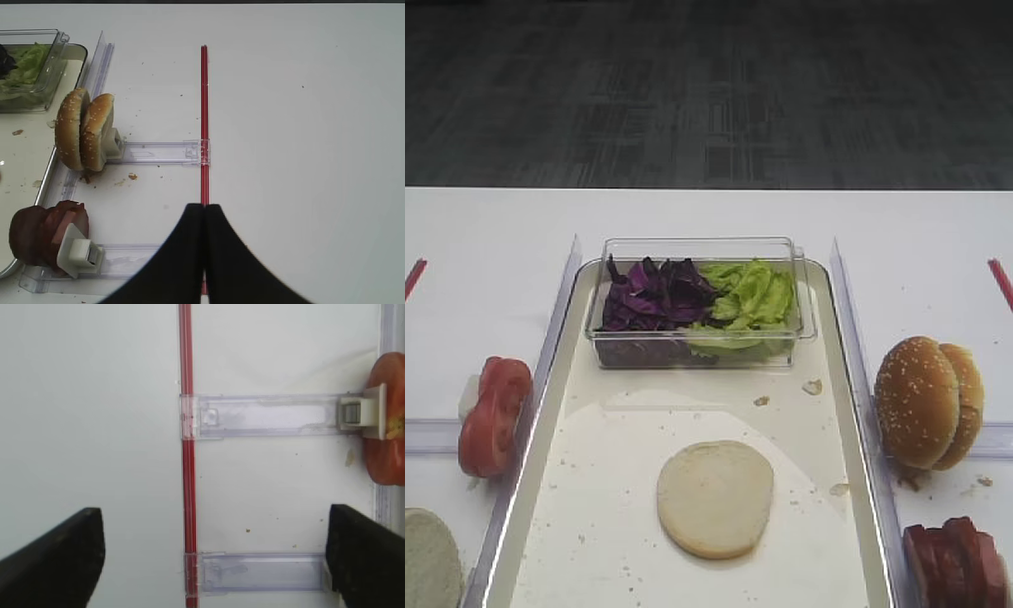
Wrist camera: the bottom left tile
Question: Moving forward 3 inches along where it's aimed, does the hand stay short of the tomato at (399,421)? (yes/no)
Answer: Yes.

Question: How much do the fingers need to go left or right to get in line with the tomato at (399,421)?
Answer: Just about 12.5 centimetres to the right.

